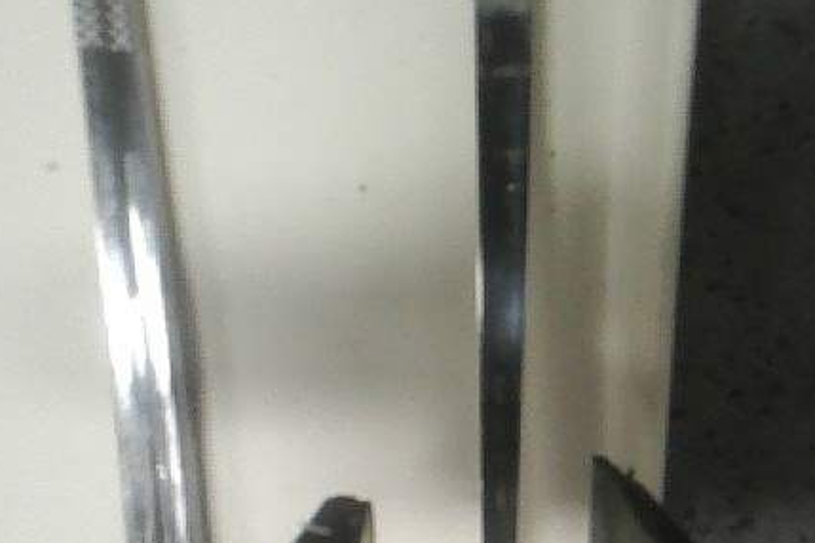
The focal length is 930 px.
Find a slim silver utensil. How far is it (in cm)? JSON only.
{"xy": [135, 243], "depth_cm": 14.5}
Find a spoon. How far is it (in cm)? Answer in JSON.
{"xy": [506, 23], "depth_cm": 13.3}
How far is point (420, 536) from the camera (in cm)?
15.8
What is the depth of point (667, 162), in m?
0.135
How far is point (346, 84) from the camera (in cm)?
13.8
